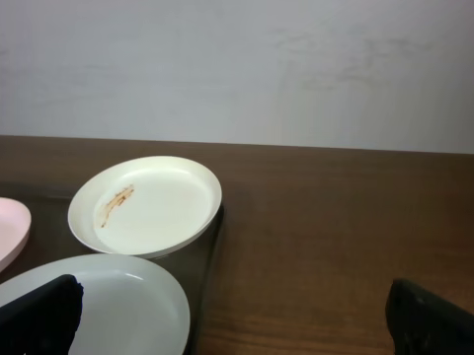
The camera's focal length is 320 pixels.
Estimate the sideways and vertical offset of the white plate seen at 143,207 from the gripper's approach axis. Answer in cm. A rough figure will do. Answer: The in-plane displacement from the gripper axis to the white plate seen at 143,207 amounts to 12 cm to the left and 14 cm down.
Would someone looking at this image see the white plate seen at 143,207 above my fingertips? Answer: Yes.
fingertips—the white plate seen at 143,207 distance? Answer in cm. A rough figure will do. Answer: Around 35 cm to the white plate seen at 143,207.
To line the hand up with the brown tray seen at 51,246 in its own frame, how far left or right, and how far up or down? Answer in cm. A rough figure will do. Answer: The in-plane displacement from the gripper axis to the brown tray seen at 51,246 amounts to 21 cm to the left and 16 cm down.
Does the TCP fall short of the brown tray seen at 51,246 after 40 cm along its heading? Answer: no
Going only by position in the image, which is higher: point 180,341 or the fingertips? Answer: The fingertips are higher in the image.
